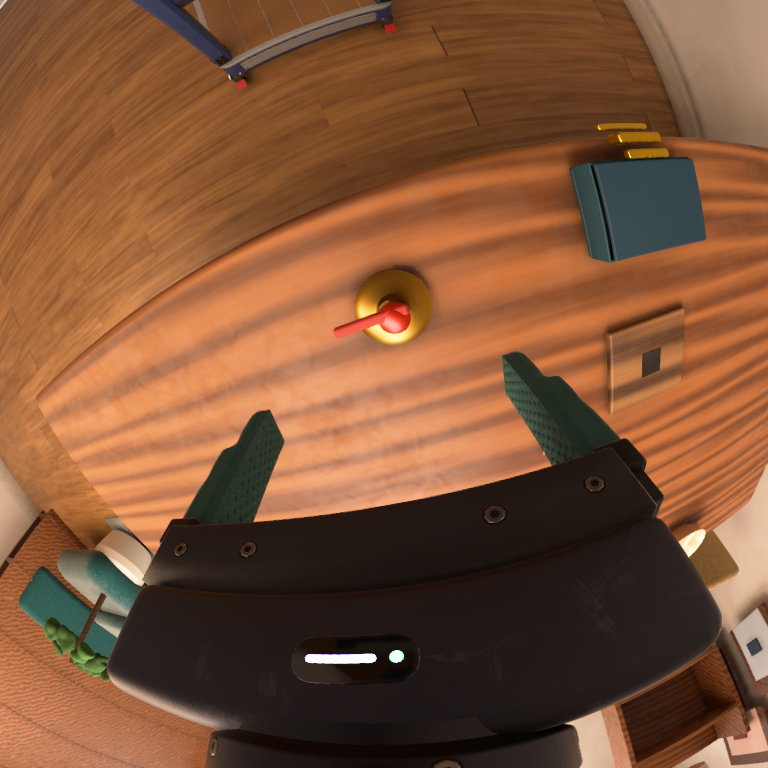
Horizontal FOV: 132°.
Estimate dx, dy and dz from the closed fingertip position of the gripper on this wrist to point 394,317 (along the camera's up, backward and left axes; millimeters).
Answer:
(64, -124, -8)

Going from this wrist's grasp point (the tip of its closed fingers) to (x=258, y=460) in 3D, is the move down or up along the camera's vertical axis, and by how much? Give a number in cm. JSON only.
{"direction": "down", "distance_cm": 2.4}

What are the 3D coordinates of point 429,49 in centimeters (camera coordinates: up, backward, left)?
(106.7, -67.0, -14.5)

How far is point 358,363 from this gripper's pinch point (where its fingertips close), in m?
0.20

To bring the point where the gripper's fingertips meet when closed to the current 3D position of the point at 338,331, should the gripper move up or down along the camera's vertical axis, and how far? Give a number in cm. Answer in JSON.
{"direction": "up", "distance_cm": 5.3}

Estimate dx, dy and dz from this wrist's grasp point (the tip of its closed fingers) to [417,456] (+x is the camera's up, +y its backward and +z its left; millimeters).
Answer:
(-82, -252, -40)

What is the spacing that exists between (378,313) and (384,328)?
0.01m

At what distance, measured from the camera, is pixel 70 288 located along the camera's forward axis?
984 mm

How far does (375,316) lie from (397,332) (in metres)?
0.02

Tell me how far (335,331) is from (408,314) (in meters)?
0.06

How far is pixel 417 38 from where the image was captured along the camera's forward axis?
650mm

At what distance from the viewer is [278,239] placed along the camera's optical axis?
29.1 cm

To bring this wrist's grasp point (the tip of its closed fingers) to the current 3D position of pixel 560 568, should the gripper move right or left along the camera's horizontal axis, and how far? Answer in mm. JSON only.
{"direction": "right", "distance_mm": 26}

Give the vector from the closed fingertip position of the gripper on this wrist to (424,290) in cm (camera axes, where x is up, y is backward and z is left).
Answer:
(9.6, -15.3, -3.7)

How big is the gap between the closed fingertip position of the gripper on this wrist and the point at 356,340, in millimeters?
195

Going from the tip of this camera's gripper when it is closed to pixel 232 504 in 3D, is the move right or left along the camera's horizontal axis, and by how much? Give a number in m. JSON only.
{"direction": "left", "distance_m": 0.054}

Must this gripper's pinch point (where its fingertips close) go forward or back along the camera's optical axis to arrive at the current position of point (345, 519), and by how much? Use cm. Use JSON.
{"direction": "back", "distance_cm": 8.9}

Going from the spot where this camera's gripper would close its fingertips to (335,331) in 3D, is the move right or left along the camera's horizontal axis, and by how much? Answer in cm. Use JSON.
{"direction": "left", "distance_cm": 4.3}

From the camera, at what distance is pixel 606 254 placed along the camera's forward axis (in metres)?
0.26

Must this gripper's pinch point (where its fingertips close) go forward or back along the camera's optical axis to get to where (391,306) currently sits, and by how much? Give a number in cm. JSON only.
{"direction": "forward", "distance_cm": 12.3}
